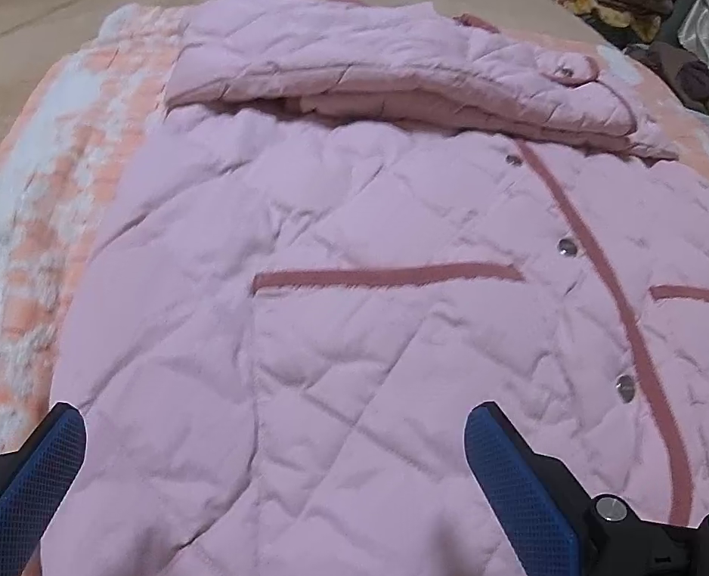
how far is the spot at pixel (578, 426) from the spot at pixel (208, 361) in real life
A rough figure will do.
Answer:
172 mm.
Checking: how far is the spot at pixel (578, 426) from my camera right now? A rough figure will do.
Answer:
194 mm.
Need depth of the spot at pixel (560, 145) from the camera. A rough figure will do.
Answer:
373 mm.
How much distance separates the camera from the spot at pixel (208, 361)? A rough figure will do.
Answer:
187 mm.
